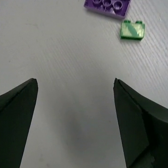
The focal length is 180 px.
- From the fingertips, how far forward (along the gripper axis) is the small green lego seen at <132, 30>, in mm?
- Approximately 111 millimetres.
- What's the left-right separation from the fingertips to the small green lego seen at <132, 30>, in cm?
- Best guess: 7 centimetres to the right.
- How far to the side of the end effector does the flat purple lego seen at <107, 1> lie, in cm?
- 4 centimetres to the right.
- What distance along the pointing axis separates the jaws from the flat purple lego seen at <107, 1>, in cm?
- Approximately 16 centimetres.
